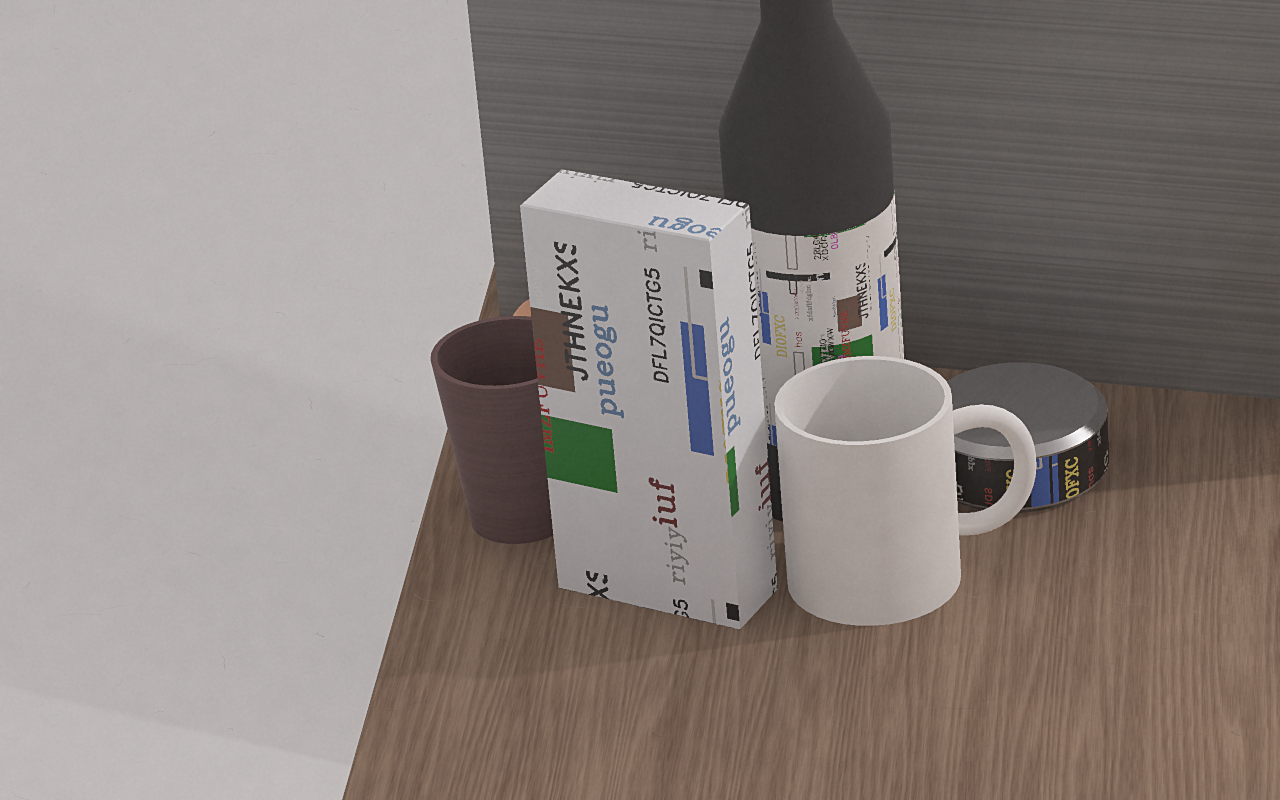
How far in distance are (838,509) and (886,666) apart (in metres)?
0.07

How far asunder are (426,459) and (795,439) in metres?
1.67

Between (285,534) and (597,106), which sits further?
(285,534)

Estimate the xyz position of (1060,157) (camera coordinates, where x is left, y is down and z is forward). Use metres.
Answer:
(-0.195, -0.112, 2.216)

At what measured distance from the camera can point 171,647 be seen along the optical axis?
3518mm

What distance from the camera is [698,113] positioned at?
2266mm

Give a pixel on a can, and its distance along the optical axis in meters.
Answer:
[1051,423], 2.172 meters

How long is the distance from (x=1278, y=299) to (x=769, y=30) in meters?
0.30

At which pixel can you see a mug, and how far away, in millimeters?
[881, 487], 2067 millimeters

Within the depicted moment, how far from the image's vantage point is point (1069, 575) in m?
2.12

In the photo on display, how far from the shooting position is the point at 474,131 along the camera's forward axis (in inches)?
166.01

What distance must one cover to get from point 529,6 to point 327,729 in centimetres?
122.9

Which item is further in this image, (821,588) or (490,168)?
(490,168)

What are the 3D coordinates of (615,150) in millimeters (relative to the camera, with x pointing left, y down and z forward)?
(12, -119, 2291)

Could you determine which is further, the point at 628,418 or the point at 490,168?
the point at 490,168

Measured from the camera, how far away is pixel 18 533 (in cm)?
367.7

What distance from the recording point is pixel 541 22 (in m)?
2.27

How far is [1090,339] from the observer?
226.0 cm

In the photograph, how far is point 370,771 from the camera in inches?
80.03
